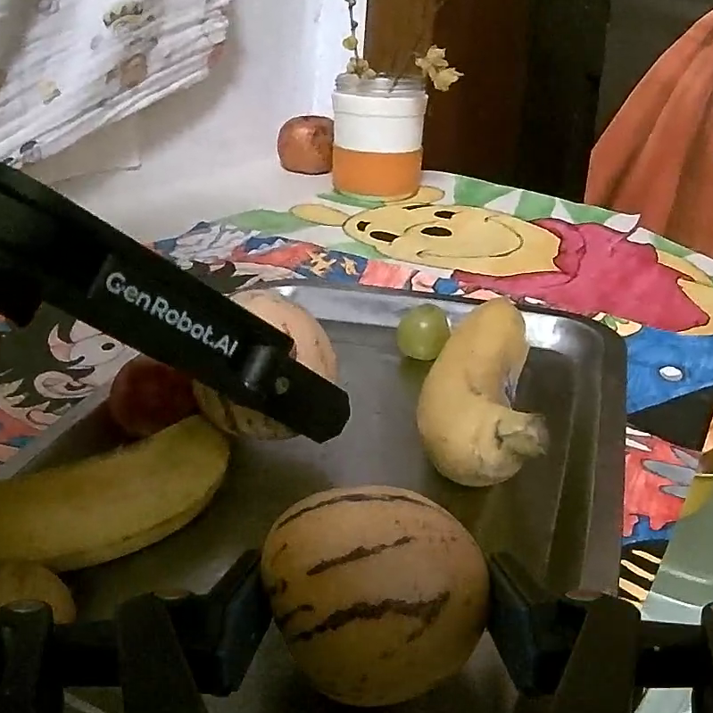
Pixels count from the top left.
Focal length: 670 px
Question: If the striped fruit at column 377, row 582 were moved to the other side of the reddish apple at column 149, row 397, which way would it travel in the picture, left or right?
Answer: left

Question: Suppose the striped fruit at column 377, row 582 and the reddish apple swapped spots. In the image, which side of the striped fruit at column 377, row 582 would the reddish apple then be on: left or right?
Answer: right

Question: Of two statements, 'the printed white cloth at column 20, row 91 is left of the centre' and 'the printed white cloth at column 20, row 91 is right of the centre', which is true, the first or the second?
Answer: the first

